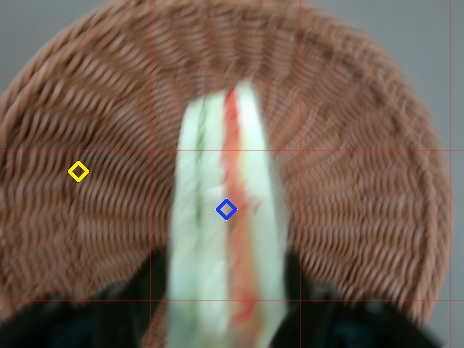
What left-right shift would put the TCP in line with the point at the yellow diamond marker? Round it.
left: 12 cm

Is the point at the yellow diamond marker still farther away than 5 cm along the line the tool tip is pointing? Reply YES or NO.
YES

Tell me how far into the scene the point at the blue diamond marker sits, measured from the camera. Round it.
about 14 cm

